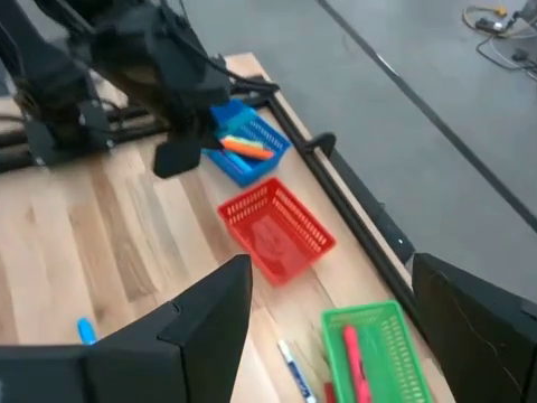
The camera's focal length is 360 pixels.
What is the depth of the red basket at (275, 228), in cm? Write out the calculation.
True size ≈ 15.1 cm
Edges: (246, 192), (307, 266)
Size in pixels = √((307 - 246)² + (266 - 192)²) = 96 px
Depth = focal length × true size / size in pixels = 360 × 15.1 / 96 = 56.6 cm
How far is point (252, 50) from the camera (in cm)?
227.9
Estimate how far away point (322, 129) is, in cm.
200.5
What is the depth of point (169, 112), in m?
0.429
